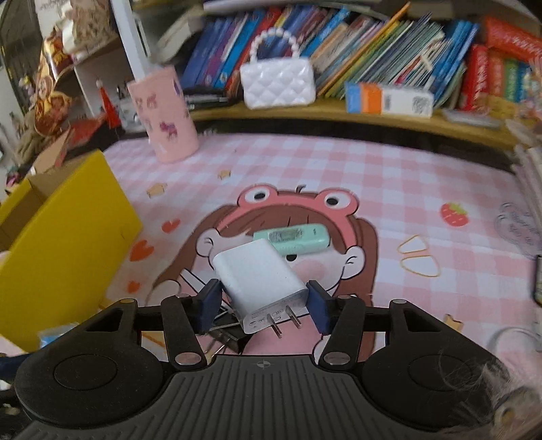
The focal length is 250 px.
Question: How far away from the viewer does the surface at [252, 140] sit? Round it. Reply in plain English.
Answer: Approximately 43 cm.

Question: How far away from the viewer does the surface at [177, 292] sit? Round it. Reply in plain English.
Answer: Approximately 23 cm.

Question: How far away from the viewer does the surface at [314, 151] sit? Round it. Reply in plain English.
Answer: Approximately 37 cm.

Question: How far away from the viewer does the surface at [380, 155] sit? Round it. Reply in plain English.
Answer: Approximately 33 cm.

Question: How far away from the viewer does the surface at [393, 183] sit? Round it. Reply in plain English.
Answer: Approximately 28 cm.

Question: How far away from the viewer does the surface at [327, 309] sit? Round it. Reply in plain English.
Answer: Approximately 10 cm.

Question: So how far away from us is the surface at [372, 305] in this picture? Round it. Reply in plain English.
Answer: Close to 18 cm.

Question: how far is the surface at [314, 151] from the surface at [177, 292] in real life
Round it. Reply in plain English.
Answer: My estimate is 28 cm.

